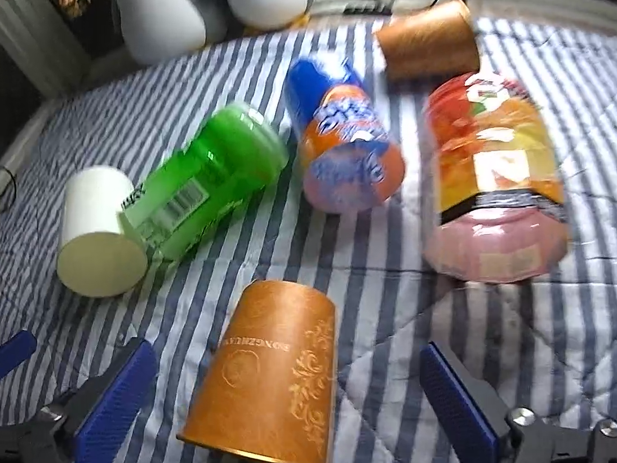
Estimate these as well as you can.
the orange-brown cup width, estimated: 6 cm
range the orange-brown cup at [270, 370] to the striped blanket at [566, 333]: 17 cm
